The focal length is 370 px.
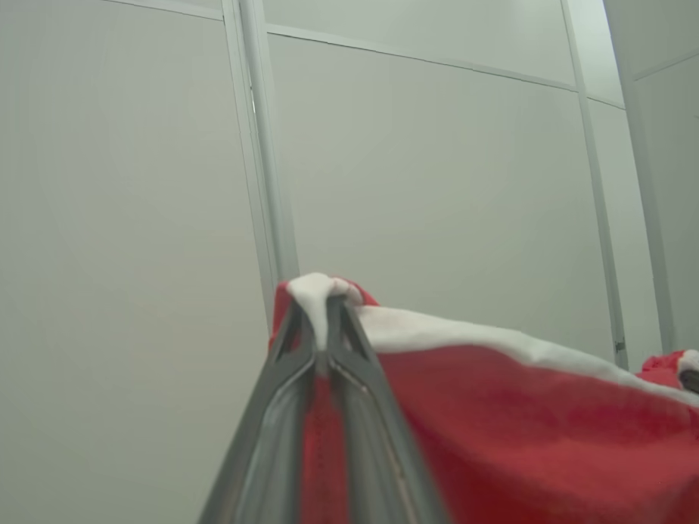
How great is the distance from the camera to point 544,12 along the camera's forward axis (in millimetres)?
1058

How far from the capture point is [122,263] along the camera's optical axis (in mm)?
477

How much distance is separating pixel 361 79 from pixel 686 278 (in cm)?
88.6

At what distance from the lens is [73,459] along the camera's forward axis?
16.58 inches

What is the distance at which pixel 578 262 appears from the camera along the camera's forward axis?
1.046 m

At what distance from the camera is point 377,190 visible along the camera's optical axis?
2.341 ft

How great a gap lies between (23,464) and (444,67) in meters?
0.988

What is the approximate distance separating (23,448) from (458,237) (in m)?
0.793

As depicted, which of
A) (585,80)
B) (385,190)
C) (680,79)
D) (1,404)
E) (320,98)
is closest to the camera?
(1,404)

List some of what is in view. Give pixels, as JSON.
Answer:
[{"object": "garment", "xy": [524, 434]}]

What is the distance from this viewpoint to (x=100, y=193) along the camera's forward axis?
18.43 inches

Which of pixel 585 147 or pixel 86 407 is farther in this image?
pixel 585 147

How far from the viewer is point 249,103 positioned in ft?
1.928

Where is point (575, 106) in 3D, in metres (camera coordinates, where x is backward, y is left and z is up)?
(-1.096, -0.643, 0.442)

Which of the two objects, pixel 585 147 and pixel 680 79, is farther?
pixel 585 147

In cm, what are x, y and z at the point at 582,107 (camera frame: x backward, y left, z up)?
(-107.4, -65.1, 43.2)

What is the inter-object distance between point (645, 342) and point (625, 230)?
0.319 metres

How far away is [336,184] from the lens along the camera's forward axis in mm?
666
